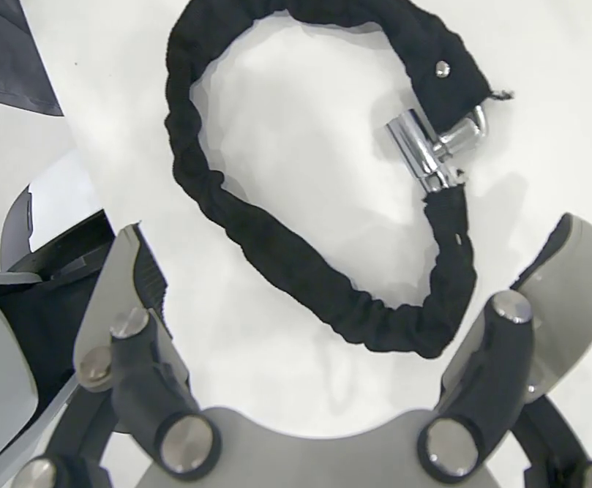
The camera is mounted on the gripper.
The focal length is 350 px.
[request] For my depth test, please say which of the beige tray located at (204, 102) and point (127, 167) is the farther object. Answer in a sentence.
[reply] I don't see a beige tray.
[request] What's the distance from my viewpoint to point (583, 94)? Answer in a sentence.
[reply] The depth is 5.8 inches.
